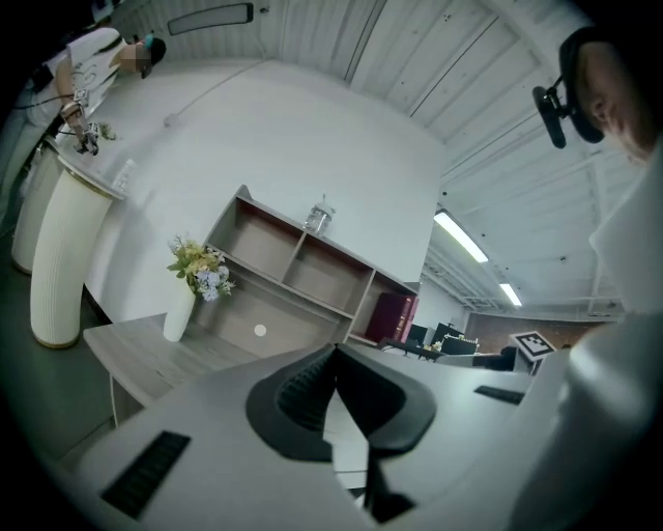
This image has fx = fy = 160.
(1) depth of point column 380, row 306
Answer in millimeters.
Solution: about 688 millimeters
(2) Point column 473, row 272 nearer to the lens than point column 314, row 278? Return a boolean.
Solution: false
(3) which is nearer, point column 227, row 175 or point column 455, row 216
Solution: point column 227, row 175
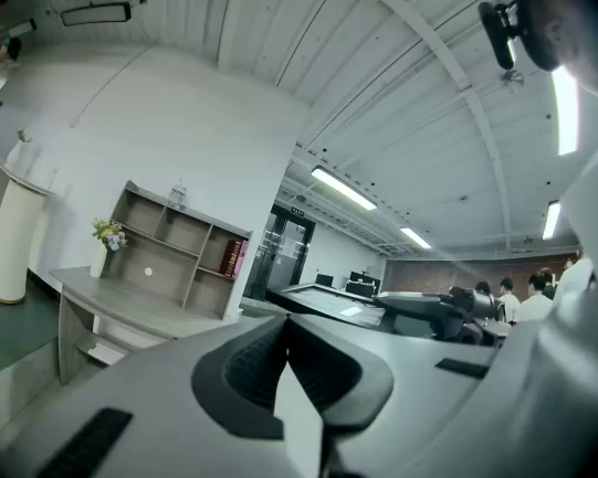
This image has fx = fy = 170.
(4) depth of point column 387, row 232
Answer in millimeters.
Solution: about 3983 millimeters
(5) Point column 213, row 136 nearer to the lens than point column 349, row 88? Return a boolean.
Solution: true
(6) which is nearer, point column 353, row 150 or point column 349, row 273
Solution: point column 353, row 150
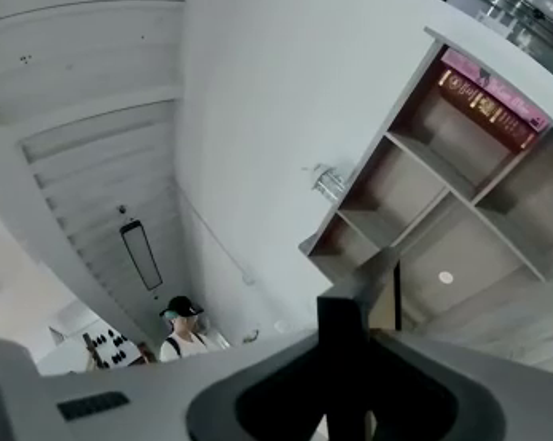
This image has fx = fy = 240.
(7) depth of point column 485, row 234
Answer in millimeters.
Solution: about 508 millimeters
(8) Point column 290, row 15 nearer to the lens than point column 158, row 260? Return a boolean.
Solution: true
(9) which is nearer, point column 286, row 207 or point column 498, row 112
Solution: point column 498, row 112
